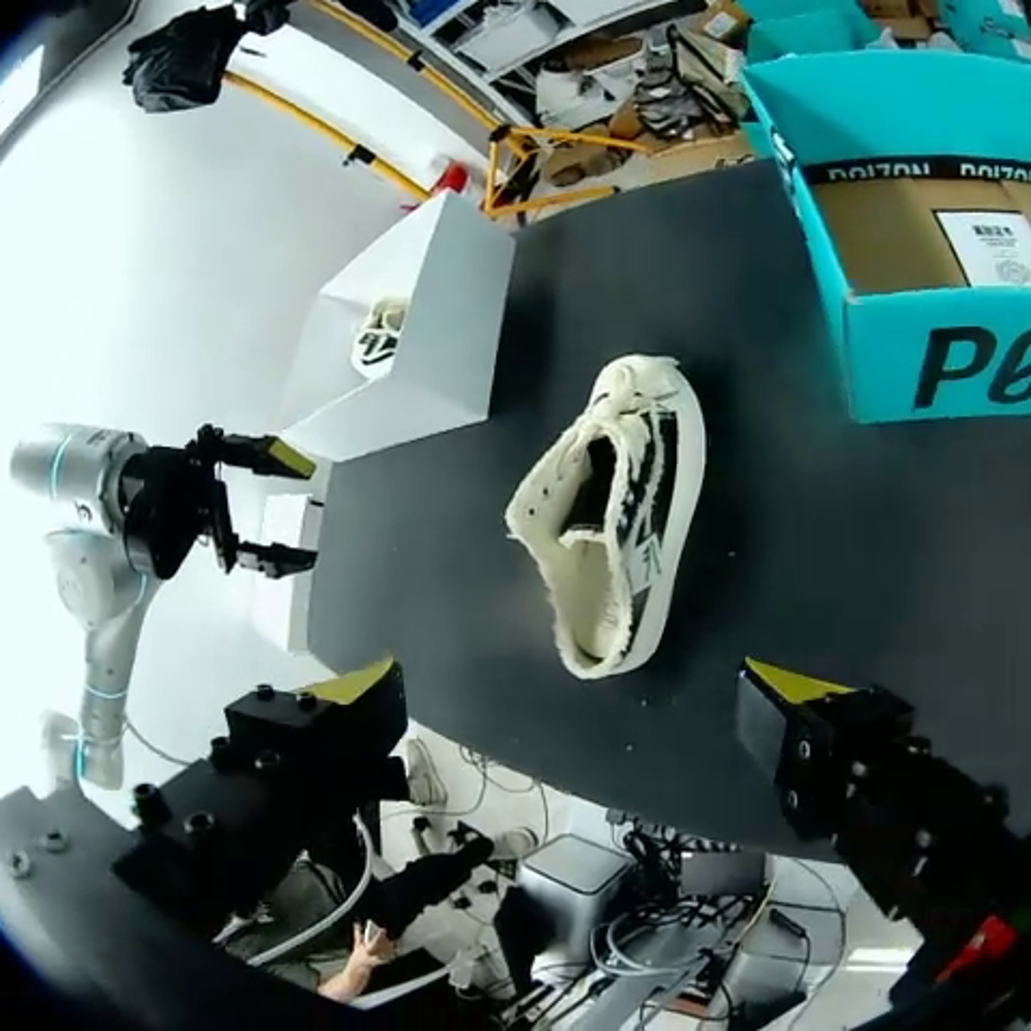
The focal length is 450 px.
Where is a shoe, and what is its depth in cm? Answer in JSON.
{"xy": [630, 495], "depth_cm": 29.6}
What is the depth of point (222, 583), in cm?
119.4
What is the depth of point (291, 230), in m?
1.214
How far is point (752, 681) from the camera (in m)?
0.094
